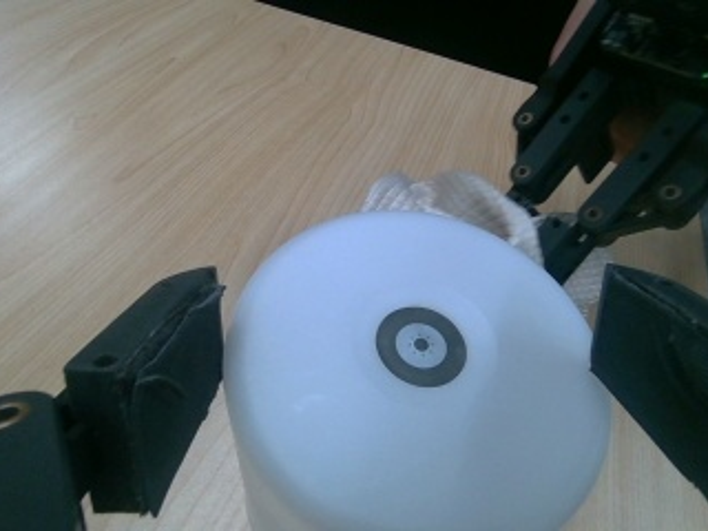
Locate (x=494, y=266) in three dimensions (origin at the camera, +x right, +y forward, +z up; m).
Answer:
(0.029, 0.098, 0.000)

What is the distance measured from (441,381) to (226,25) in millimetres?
445

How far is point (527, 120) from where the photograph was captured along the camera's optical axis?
180 mm

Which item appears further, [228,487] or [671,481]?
[671,481]

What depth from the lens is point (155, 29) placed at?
1.352 ft

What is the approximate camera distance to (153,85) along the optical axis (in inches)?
14.11

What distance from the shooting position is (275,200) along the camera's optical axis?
0.296 m

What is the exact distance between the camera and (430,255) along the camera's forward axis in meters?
0.099

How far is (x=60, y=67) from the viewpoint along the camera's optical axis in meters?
0.358

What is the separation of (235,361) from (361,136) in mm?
290

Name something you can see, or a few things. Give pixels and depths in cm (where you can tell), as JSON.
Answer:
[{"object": "white cylinder", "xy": [419, 441], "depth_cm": 7.7}, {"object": "cloth", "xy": [441, 200]}]

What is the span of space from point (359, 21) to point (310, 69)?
162 mm

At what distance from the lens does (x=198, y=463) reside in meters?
0.192

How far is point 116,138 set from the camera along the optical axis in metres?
0.314

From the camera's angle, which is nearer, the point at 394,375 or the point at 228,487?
the point at 394,375

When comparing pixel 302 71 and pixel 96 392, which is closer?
pixel 96 392

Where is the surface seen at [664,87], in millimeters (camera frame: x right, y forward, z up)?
(103, 157, 59)

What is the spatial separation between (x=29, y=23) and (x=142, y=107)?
0.158 metres
